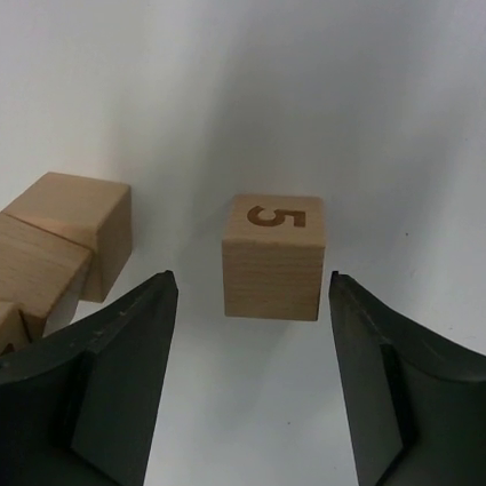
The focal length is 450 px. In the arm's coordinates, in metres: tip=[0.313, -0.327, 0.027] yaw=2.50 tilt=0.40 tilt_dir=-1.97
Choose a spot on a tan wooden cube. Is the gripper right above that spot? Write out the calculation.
Tan wooden cube: at (8, 260)
Going straight down, the gripper lands at: (250, 285)
Gap right in the image: about -0.057 m
Gap up in the image: about 0.026 m
Image right, in the arm's axes = (cos(yaw), sin(yaw)) = (cos(2.50), sin(2.50)) = (-0.801, 0.598)
Image up, in the arm's axes = (-sin(yaw), cos(yaw)) = (-0.598, -0.801)
Move = gap right * image right + gap up * image up = -0.057 * (-0.801, 0.598) + 0.026 * (-0.598, -0.801) = (0.030, -0.055) m
Goal = tip + move = (0.313, -0.327) + (0.030, -0.055) = (0.343, -0.382) m
Distance to move = sqrt(0.030^2 + (-0.055)^2) = 0.063 m
Lined up (within 0.02 m)? 0.063 >= 0.02, so no
